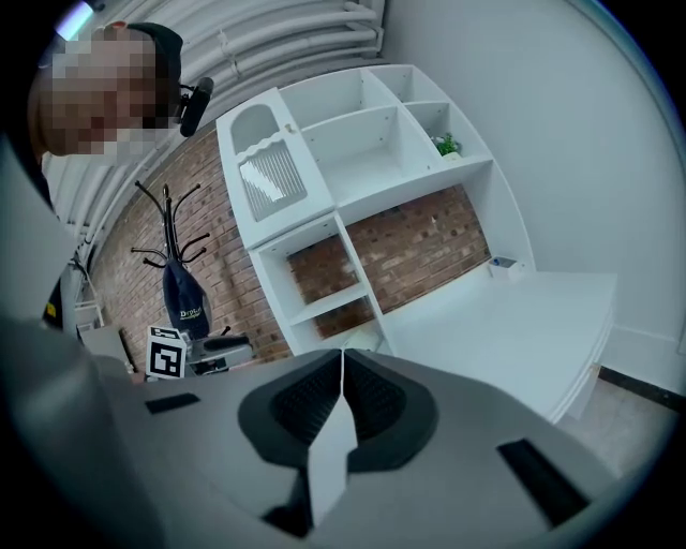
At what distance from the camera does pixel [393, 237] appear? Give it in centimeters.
Pixel [393, 237] sits about 79 cm away.
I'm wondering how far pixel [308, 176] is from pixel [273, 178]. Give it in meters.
Roughly 0.12 m in a straight line.
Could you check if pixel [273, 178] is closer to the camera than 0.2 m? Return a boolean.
false
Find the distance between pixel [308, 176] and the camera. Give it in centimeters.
I'd estimate 44 cm.
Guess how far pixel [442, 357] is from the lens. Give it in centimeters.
It's 60 cm away.
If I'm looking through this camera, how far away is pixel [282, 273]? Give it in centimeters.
The depth is 61 cm.
